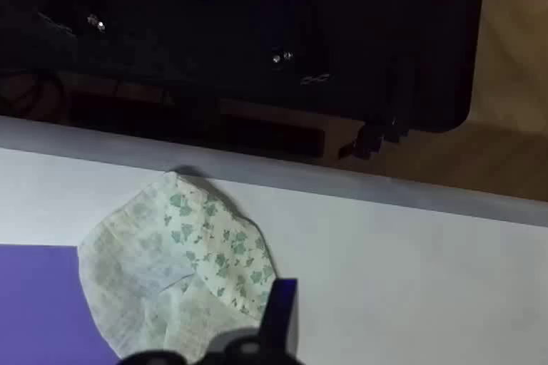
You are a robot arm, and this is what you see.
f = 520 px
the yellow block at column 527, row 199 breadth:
Yellow block not visible.
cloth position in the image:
column 169, row 268
